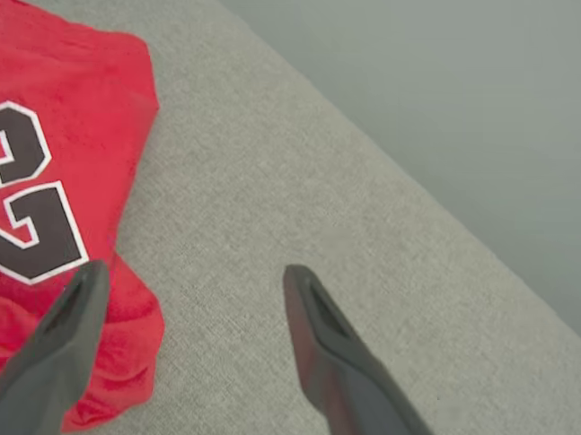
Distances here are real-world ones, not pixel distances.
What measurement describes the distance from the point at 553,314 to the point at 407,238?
0.154 meters

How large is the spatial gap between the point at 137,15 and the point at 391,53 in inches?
12.27

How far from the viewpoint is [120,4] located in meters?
0.311

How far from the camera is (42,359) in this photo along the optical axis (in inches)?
2.65

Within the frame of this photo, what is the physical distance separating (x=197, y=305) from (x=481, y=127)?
0.404 m

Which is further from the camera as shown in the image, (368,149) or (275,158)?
(368,149)

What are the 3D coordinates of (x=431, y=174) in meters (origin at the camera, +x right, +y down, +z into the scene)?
(0.164, -0.051, 0.591)

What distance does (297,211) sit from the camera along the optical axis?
0.304 meters

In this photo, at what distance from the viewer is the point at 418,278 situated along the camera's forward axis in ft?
1.090

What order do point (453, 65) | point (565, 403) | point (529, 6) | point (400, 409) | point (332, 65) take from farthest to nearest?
point (332, 65), point (453, 65), point (529, 6), point (565, 403), point (400, 409)

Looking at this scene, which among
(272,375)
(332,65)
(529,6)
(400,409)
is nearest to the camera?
(400,409)

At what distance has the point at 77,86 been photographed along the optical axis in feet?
0.727

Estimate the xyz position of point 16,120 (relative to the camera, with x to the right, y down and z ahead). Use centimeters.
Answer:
(-13.5, -5.0, 19.9)

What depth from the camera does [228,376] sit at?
0.233 meters

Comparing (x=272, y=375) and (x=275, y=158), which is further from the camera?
(x=275, y=158)

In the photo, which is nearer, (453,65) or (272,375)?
(272,375)

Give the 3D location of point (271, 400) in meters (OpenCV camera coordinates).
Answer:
(-0.010, 0.098, 0.239)

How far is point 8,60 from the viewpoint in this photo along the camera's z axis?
0.213m

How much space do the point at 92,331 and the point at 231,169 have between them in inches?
8.43

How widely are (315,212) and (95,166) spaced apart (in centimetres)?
15.5

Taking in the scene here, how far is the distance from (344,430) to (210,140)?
243 millimetres

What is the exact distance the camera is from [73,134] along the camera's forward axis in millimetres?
211

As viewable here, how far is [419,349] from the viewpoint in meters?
0.304
